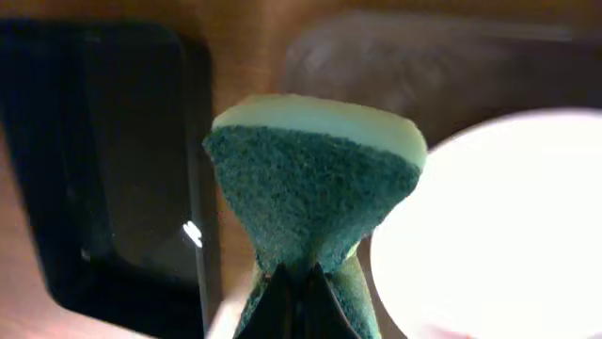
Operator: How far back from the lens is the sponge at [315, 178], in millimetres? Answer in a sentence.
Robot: The sponge at [315, 178] appears at a camera distance of 79 millimetres.
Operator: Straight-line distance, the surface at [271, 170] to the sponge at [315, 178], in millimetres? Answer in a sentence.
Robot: The segment joining the surface at [271, 170] and the sponge at [315, 178] has a length of 12 millimetres.
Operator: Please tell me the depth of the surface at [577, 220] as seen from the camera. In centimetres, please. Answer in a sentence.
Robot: Along the camera's viewing axis, the surface at [577, 220] is 18.6 centimetres out.
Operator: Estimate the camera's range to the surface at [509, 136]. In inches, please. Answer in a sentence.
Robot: In this image, the depth of the surface at [509, 136] is roughly 7.1 inches.
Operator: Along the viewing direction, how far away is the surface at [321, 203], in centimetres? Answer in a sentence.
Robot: The surface at [321, 203] sits 8.2 centimetres from the camera.
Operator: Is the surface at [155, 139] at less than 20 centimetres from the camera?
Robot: nope
